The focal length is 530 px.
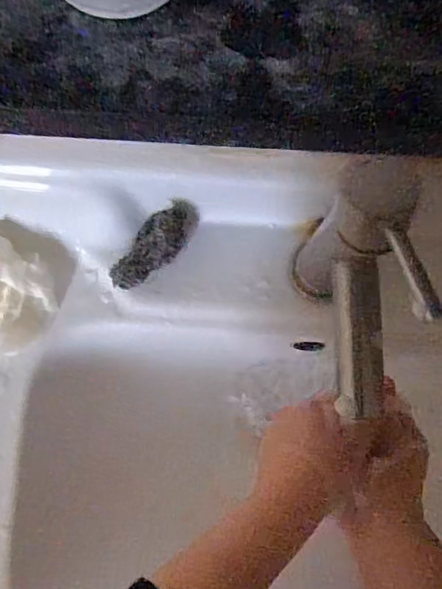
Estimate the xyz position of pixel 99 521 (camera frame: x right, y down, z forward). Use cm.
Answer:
(-11.2, 21.0, 47.0)

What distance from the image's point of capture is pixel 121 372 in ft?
1.605

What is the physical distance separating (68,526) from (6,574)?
61mm

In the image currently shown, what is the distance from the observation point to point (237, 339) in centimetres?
52.4

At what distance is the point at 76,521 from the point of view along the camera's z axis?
46.0cm

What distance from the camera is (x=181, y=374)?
1.693ft

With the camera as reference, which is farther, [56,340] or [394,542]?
[56,340]

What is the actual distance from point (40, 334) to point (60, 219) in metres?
0.097

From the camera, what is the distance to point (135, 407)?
499 mm

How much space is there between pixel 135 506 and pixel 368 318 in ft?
0.981

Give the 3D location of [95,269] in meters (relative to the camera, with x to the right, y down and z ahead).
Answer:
(-0.110, -0.022, 0.462)

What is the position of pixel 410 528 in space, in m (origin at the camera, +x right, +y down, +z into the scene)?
(0.131, 0.163, 0.356)

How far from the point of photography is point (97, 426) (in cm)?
48.0

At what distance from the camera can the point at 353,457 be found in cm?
35.8

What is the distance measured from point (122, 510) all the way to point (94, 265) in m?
0.231

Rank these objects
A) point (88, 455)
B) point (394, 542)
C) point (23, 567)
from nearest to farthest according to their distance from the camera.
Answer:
point (394, 542)
point (23, 567)
point (88, 455)

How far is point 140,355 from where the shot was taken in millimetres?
498

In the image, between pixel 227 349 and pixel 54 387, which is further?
pixel 227 349

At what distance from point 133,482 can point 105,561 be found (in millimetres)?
74

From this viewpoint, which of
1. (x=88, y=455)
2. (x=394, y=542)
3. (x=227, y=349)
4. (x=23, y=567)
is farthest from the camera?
(x=227, y=349)

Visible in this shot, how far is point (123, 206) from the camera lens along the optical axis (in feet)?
1.450

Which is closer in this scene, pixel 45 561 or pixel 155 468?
pixel 45 561

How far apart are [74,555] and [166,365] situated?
0.191m
